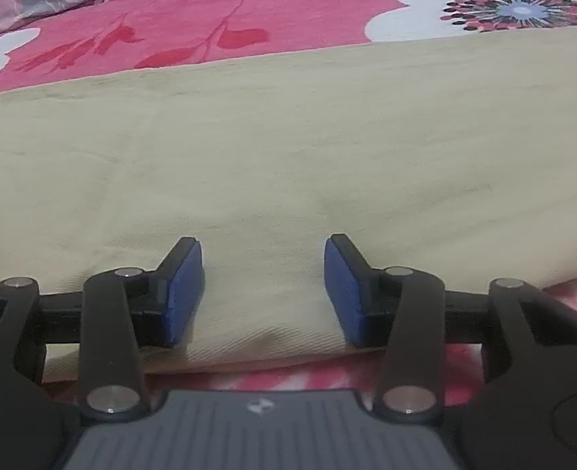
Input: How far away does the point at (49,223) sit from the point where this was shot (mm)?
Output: Depth: 176 millimetres.
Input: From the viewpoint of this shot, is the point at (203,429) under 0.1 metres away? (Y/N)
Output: Y
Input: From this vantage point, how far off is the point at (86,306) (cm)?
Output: The depth is 8.6 centimetres.
